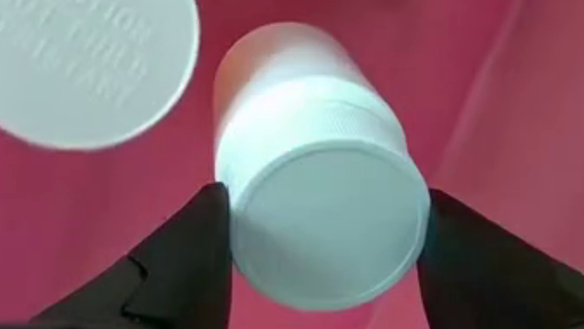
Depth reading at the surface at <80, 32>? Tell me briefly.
Around 10.2 centimeters.

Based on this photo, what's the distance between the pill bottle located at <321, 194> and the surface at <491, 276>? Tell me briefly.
About 3.1 centimeters.

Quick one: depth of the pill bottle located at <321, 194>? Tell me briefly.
That's 9.8 centimeters.

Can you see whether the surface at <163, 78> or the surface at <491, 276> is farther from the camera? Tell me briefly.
It's the surface at <163, 78>.

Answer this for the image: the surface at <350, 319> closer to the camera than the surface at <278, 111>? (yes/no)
No

